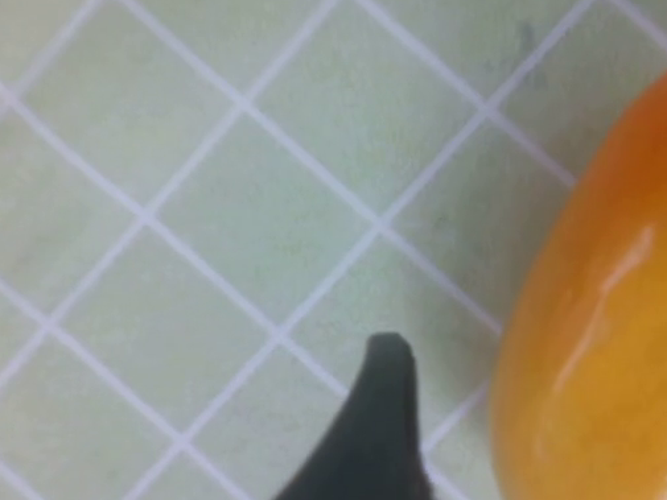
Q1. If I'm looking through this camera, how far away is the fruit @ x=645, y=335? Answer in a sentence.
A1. In this image, the depth of the fruit @ x=645, y=335 is roughly 15.2 centimeters.

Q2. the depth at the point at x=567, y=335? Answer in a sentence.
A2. The depth of the point at x=567, y=335 is 15.8 centimeters.

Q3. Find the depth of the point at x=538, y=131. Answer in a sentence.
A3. In camera coordinates, the point at x=538, y=131 has a depth of 21.0 centimeters.

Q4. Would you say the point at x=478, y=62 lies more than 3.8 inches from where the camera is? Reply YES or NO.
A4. YES

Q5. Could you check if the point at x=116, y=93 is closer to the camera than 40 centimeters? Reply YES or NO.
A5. YES

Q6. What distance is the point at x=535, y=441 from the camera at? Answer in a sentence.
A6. The estimated depth of the point at x=535, y=441 from the camera is 16.1 centimeters.

